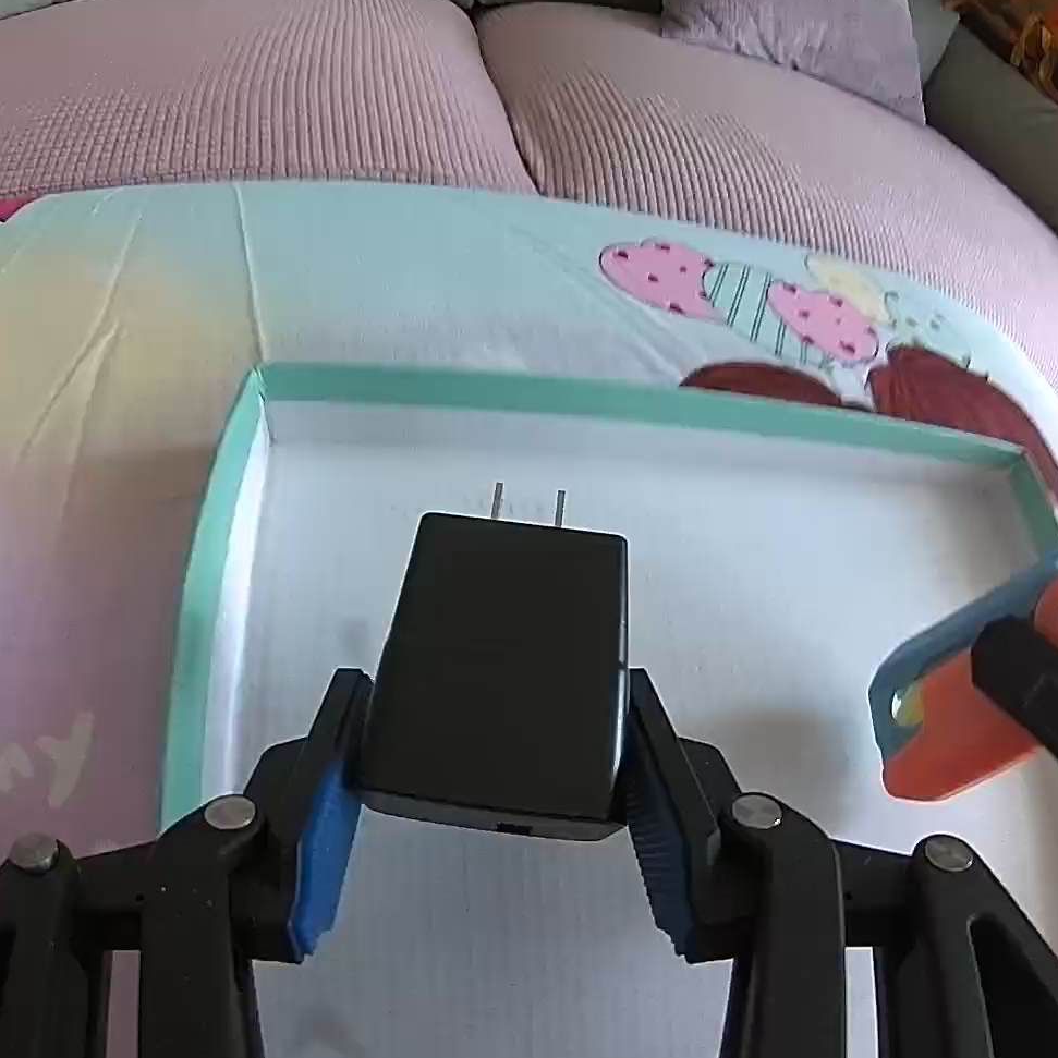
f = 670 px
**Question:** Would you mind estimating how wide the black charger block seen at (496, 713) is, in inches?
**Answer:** 1.5in

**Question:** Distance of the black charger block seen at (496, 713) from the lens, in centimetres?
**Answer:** 9.7cm

